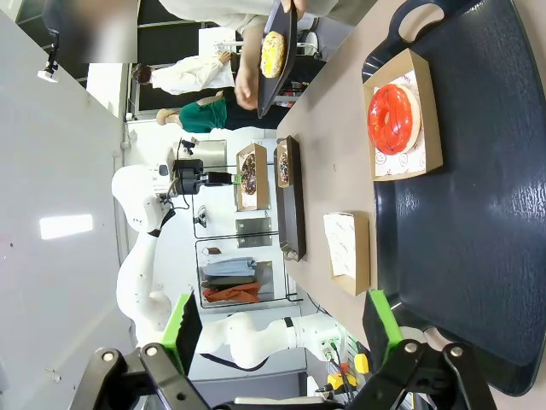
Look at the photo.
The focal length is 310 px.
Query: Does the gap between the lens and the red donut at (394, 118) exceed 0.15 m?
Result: Yes
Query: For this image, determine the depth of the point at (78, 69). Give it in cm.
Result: 333.7 cm
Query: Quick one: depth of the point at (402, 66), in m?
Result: 0.311 m
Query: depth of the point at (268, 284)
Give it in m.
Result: 4.360 m
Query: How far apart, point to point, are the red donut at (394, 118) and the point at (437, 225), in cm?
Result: 13.6 cm
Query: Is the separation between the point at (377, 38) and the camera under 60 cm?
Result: Yes
